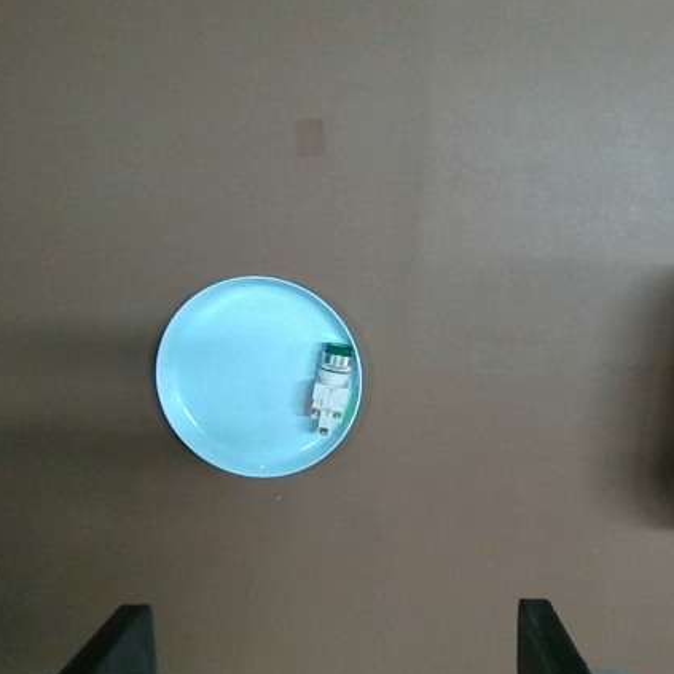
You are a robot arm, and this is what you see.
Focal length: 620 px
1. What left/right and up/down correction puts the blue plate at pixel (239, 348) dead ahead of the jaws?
left by 11.7 centimetres and up by 5.8 centimetres
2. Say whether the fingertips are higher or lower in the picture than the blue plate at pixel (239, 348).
lower
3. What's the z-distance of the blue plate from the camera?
56.3 centimetres
